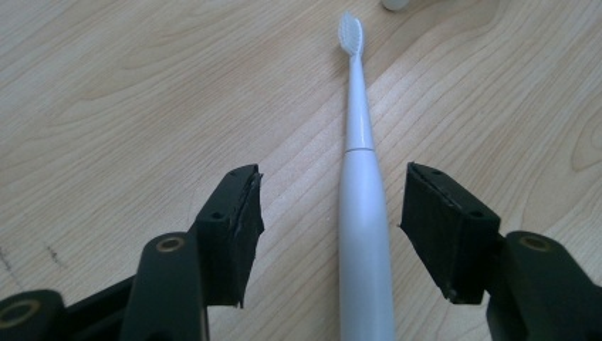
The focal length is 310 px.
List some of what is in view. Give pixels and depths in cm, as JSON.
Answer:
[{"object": "handle", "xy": [364, 213], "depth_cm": 15.4}]

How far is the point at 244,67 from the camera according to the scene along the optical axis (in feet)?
0.618

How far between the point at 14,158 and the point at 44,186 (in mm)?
26

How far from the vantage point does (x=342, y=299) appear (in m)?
0.148

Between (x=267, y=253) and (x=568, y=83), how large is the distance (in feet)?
0.680

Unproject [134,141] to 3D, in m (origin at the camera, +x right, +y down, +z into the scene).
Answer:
(-0.097, -0.017, 0.178)

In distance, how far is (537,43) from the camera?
0.632ft

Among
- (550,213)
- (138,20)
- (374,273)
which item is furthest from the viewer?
(138,20)

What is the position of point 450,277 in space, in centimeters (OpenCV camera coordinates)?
(3.6, 2.6, 7.5)

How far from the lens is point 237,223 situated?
7.6 centimetres

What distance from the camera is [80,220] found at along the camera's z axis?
168 mm

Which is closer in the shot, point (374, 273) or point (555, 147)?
point (374, 273)

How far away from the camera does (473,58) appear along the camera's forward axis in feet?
0.624

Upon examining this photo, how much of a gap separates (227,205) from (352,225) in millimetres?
90

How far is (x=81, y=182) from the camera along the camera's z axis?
0.567ft

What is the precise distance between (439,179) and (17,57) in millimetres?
248

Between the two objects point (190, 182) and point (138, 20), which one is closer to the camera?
point (190, 182)

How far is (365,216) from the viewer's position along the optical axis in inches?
6.03
